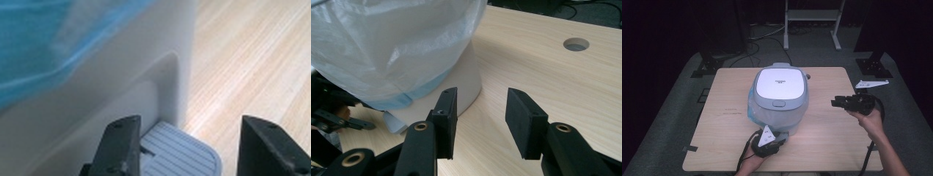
How far off is the ribbed grey pedal seen at 177,170 from whoever took this picture?
A) 0.06 metres
B) 0.14 metres
B
Compare the depth of point 220,62 and point 204,161. Which is farther?
A) point 204,161
B) point 220,62
B
From the camera's point of view, is point 161,165 or point 233,53 farther away?
A) point 233,53
B) point 161,165
A
Report the depth value at point 271,2.
A) 0.28 metres
B) 0.18 metres
C) 0.44 metres
D) 0.11 metres
A
i need the depth for point 277,71
A) 0.22 metres
B) 0.10 metres
C) 0.14 metres
D) 0.06 metres
A
How much is the distance from point 212,109 to the ribbed grey pedal seen at 177,170?
A) 0.01 metres
B) 0.07 metres
C) 0.04 metres
D) 0.02 metres
B
how far away is point 212,109 from the camera in this shot
A) 0.20 metres
B) 0.11 metres
A
